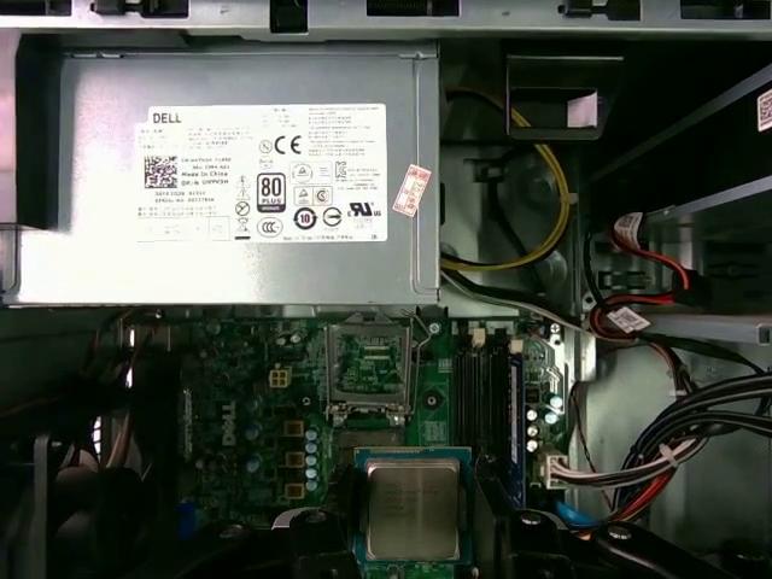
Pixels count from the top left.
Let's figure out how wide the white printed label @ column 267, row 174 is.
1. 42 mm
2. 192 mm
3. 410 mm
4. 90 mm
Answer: 1
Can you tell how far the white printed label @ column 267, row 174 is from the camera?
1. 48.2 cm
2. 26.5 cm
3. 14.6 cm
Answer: 3
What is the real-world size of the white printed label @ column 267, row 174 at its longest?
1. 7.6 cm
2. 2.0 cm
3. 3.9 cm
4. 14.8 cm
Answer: 1
